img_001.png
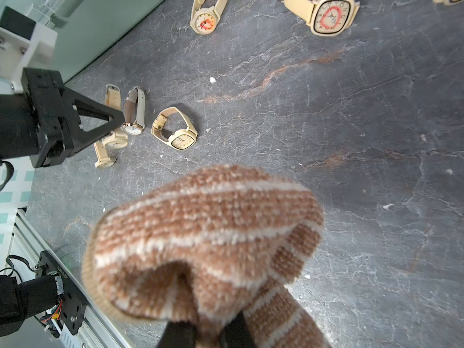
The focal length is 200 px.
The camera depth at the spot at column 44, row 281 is 36.6 cm.
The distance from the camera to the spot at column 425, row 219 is 19.2 cm.
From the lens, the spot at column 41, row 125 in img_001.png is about 16.6 cm away.
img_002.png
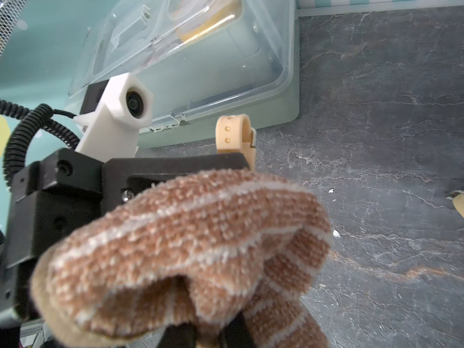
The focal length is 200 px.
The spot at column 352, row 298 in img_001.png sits 20.7 cm from the camera.
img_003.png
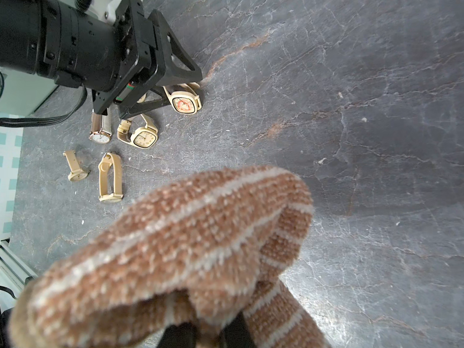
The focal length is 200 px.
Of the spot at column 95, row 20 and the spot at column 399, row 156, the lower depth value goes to the spot at column 95, row 20.
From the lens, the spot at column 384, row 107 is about 19.7 cm away.
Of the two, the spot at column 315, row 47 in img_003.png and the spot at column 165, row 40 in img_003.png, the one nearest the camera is the spot at column 165, row 40 in img_003.png.
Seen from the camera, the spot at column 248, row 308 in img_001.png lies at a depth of 7.8 cm.
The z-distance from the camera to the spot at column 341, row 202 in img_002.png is 29.8 cm.
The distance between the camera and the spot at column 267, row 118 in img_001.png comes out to 24.9 cm.
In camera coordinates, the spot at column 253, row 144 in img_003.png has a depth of 24.0 cm.
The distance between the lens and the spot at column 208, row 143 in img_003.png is 26.2 cm.
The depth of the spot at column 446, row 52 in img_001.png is 19.3 cm.
